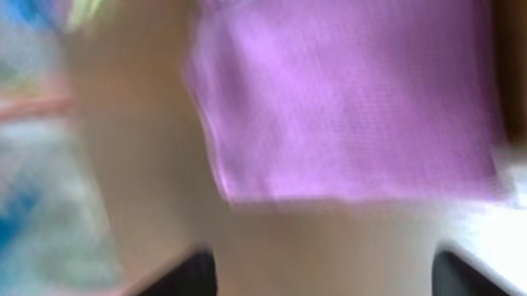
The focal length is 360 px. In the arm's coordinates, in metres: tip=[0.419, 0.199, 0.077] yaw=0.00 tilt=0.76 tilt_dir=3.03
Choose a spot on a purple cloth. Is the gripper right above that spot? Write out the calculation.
Purple cloth: at (340, 69)
Where the gripper would land: (422, 199)
Offset right in the picture ≈ -0.034 m
Offset up in the picture ≈ 0.044 m
Picture right, in the arm's axes = (cos(yaw), sin(yaw)) = (cos(0.00), sin(0.00)) = (1.000, 0.000)
Picture up, in the arm's axes = (-sin(yaw), cos(yaw)) = (0.000, 1.000)
Move = offset right * picture right + offset up * picture up = -0.034 * (1.000, 0.000) + 0.044 * (0.000, 1.000) = (-0.034, 0.044) m
New position = tip + move = (0.419, 0.199) + (-0.034, 0.044) = (0.385, 0.243) m
Distance to move = sqrt((-0.034)^2 + 0.044^2) = 0.056 m
Lined up (within 0.02 m)? 0.056 >= 0.02, so no
